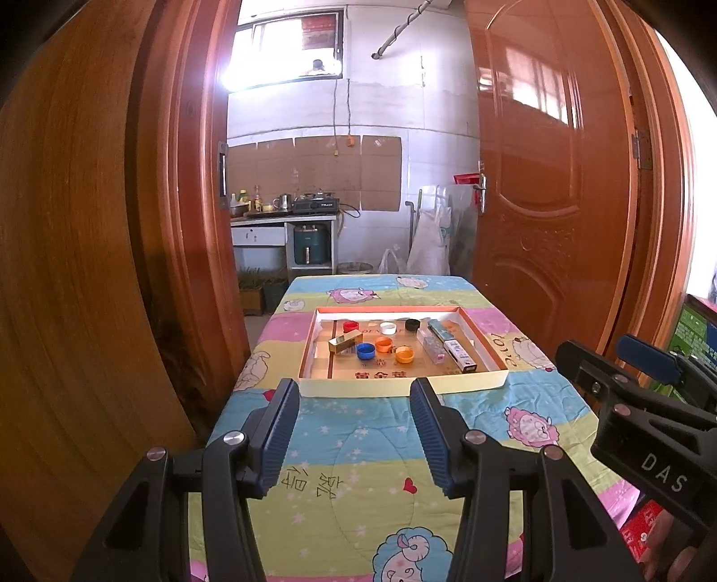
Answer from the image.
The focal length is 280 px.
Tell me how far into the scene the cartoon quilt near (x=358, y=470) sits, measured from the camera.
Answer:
256 millimeters
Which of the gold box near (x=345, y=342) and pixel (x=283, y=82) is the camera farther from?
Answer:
pixel (x=283, y=82)
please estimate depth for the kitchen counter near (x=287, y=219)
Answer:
1720 millimeters
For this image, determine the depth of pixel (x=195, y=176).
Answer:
268 millimeters
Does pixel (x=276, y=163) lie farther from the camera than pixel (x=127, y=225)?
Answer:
yes
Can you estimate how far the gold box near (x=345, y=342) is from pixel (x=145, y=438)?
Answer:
331 millimeters
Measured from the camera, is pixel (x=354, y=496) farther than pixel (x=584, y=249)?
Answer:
no
